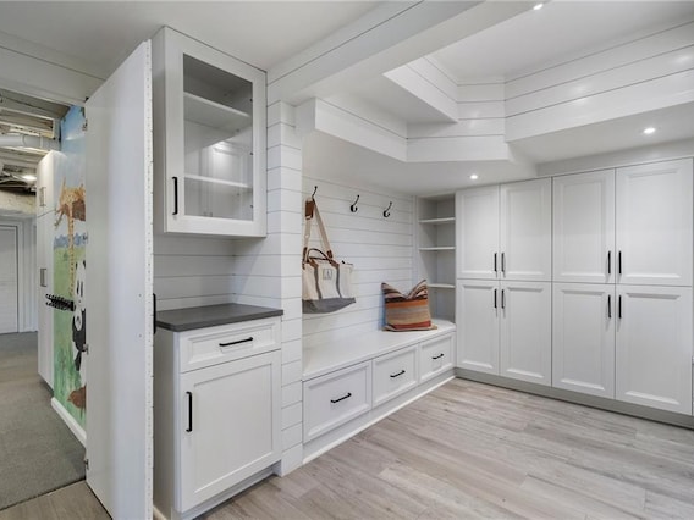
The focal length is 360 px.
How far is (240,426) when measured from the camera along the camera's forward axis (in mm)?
1884

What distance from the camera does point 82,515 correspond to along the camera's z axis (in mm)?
1854

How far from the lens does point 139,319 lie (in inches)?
59.1

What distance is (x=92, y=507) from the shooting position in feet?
6.28

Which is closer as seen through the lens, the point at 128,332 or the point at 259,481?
the point at 128,332

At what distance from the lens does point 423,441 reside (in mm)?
2471

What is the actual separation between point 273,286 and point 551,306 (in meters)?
2.50

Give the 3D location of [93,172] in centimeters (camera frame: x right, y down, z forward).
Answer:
(-131, -45, 191)

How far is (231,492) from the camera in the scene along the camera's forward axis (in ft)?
6.29

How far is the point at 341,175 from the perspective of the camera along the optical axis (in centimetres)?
313

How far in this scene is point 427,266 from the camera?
427 cm

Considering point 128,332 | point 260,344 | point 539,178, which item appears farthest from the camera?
point 539,178

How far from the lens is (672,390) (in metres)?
2.60

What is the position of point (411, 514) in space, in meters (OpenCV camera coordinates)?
(0.32, 1.27, 1.77)

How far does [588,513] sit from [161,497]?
2.12 metres

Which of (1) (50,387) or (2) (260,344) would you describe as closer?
(2) (260,344)

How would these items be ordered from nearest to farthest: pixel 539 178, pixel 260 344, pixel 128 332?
1. pixel 128 332
2. pixel 260 344
3. pixel 539 178

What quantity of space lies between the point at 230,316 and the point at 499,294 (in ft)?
8.58

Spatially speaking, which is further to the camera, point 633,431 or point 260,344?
point 633,431

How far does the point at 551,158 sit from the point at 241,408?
3016 millimetres

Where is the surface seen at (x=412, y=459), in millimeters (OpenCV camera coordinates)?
(416, 1261, 2249)

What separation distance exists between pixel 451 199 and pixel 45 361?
4600mm

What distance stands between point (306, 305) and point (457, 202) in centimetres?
200
